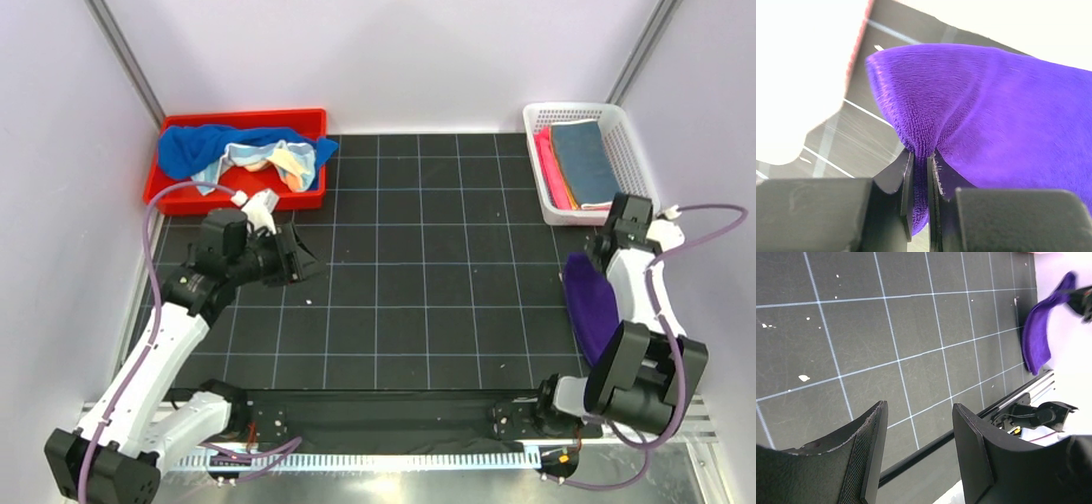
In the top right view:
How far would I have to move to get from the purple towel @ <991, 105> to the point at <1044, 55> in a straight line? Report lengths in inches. They're about 3.6 in apart.
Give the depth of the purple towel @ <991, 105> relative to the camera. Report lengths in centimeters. Somewhere near 16.5 cm.
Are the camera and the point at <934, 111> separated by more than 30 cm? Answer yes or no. no
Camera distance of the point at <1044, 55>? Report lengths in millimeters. It's about 201 mm away.
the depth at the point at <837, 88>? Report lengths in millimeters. I'd say 255 mm.
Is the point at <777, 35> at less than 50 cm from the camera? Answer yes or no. yes
